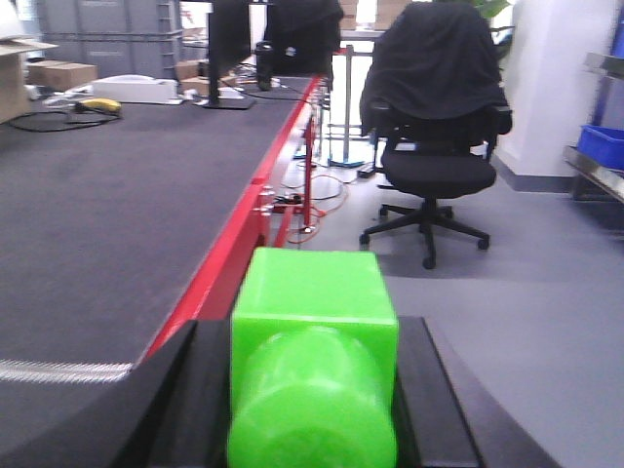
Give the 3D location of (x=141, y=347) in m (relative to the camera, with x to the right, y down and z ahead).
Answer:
(-0.174, 0.148, 0.532)

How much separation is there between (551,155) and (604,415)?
221.3 centimetres

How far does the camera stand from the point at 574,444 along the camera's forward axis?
5.550ft

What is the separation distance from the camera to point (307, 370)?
0.078 metres

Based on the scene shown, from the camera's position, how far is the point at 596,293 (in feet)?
8.057

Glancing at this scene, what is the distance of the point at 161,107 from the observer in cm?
178.2

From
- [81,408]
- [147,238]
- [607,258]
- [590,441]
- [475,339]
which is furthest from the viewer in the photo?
[607,258]

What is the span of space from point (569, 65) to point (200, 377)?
3806mm

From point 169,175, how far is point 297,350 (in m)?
1.012

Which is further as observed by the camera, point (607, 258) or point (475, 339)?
point (607, 258)

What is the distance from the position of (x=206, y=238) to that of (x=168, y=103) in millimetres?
1188

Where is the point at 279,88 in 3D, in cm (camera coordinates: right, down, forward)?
(-10.2, -59.3, 229.7)

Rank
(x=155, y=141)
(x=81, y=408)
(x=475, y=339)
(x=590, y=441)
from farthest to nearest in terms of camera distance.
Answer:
(x=475, y=339), (x=590, y=441), (x=155, y=141), (x=81, y=408)

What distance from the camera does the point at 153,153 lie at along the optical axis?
3.907 ft

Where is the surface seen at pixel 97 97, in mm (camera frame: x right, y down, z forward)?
(-721, -408, 1723)

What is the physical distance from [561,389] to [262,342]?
2217 mm

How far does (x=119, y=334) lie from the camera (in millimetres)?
550

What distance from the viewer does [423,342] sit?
10.2 centimetres

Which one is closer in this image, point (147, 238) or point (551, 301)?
point (147, 238)

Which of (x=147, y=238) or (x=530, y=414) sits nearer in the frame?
(x=147, y=238)

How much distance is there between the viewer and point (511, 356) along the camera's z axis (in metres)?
2.099

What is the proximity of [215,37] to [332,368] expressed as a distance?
1788 mm

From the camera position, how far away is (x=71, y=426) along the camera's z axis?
7.4 centimetres
